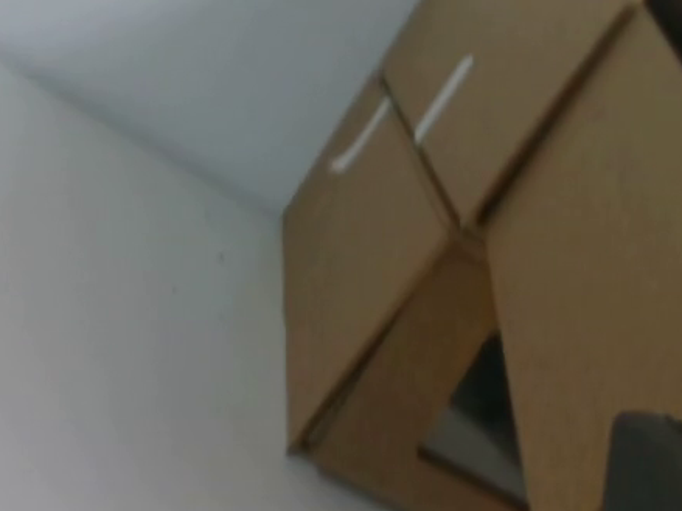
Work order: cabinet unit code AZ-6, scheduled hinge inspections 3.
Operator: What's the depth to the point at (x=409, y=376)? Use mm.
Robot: 459 mm
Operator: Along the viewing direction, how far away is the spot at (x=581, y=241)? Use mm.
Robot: 365 mm
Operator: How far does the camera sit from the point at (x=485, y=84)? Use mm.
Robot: 507 mm
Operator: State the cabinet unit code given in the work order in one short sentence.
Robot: The cabinet unit code is AZ-6.
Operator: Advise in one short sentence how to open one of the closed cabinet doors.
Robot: Grip the door by its handle and pull it gently.
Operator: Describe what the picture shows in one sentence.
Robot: A blurry, tilted view shows a brown cabinet with closed doors and an open compartment holding something dark and grey, beside a pale wall.
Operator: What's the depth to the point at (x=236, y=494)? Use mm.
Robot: 422 mm
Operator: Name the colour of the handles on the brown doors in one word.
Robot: White
